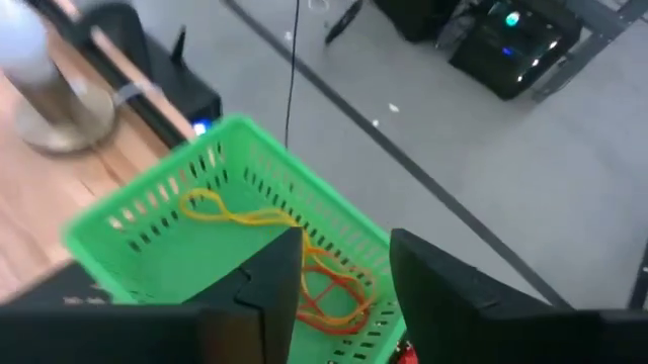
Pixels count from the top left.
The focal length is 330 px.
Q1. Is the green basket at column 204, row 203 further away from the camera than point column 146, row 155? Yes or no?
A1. no

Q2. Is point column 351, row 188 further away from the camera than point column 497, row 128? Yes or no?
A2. no

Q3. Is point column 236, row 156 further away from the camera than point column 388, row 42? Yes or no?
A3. no

